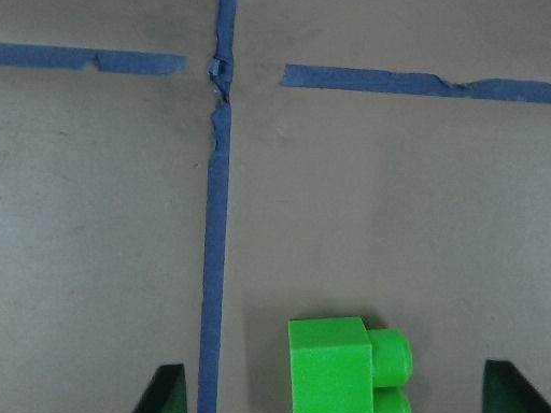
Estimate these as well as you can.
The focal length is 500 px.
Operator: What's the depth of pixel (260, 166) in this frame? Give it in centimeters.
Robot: 24.2
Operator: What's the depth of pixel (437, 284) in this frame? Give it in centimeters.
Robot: 25.4
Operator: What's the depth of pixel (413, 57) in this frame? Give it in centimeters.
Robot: 23.1
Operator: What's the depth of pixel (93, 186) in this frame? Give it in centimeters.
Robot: 24.5
